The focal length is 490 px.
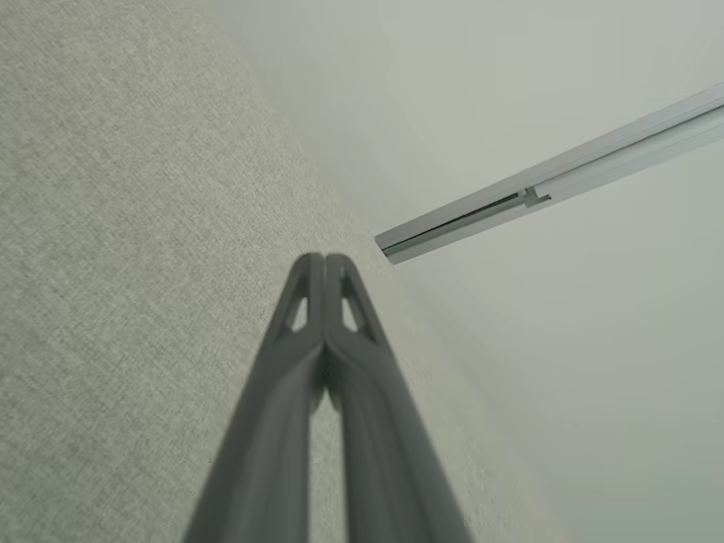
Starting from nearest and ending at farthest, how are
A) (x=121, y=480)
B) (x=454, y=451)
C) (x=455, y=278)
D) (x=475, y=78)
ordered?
(x=121, y=480), (x=454, y=451), (x=475, y=78), (x=455, y=278)

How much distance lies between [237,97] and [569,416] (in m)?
0.867

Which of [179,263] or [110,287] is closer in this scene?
[110,287]

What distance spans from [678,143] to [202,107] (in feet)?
2.065

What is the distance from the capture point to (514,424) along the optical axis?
96.7 centimetres

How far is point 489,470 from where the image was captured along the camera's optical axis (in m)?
0.450

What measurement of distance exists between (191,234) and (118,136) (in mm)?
54

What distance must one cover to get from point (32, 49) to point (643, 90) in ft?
2.179

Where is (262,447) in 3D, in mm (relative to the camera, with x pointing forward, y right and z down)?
(64, -13, 23)

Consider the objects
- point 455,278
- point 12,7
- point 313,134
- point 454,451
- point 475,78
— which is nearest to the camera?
point 12,7

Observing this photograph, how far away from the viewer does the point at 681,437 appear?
3.003ft

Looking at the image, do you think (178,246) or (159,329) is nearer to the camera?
(159,329)

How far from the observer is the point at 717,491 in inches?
37.98

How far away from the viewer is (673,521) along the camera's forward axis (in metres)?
1.040

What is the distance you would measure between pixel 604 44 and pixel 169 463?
0.647 m

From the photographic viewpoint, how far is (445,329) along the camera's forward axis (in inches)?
34.20

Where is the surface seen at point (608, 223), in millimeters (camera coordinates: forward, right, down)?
(713, 358, -71)

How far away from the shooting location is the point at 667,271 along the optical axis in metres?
0.741

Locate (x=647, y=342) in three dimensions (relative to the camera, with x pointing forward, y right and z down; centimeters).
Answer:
(81.7, 46.6, 11.4)

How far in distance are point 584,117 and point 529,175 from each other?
0.101 m

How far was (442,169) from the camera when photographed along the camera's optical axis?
703 millimetres

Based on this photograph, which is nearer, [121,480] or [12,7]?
[121,480]

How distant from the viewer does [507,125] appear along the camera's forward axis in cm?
65.4
